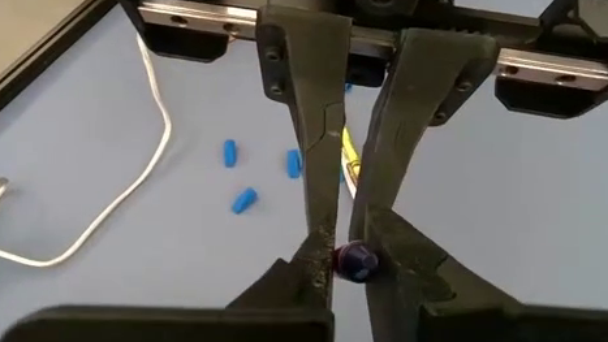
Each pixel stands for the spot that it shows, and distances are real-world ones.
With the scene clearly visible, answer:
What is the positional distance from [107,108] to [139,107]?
3.5 cm

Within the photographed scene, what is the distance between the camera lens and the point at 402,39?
13.0 centimetres

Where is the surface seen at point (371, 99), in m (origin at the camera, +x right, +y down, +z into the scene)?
(0.068, -0.073, 0.426)

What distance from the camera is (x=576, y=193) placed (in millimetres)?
360

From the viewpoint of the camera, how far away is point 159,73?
45.9 cm

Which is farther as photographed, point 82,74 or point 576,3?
point 82,74

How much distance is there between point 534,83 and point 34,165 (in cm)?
41.9

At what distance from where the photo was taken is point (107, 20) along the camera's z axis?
0.52m

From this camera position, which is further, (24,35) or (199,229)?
(24,35)

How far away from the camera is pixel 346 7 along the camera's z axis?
14.4cm

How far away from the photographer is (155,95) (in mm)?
436

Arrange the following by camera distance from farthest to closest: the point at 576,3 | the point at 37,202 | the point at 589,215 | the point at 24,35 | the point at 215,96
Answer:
the point at 24,35 → the point at 215,96 → the point at 37,202 → the point at 589,215 → the point at 576,3

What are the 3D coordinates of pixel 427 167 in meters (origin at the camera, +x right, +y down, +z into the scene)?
(0.110, -0.004, 0.380)

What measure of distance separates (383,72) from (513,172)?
26.3 cm

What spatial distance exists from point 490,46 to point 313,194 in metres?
0.07

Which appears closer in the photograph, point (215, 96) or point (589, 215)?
point (589, 215)

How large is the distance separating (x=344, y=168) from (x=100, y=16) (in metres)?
0.38

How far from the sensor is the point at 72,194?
1.235 feet

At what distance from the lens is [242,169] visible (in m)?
0.39

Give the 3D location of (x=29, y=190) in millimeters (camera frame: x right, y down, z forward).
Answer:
(-254, 18, 380)

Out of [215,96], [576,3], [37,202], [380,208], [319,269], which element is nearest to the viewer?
[319,269]

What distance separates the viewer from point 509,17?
14.4 centimetres

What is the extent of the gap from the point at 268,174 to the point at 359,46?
0.795ft
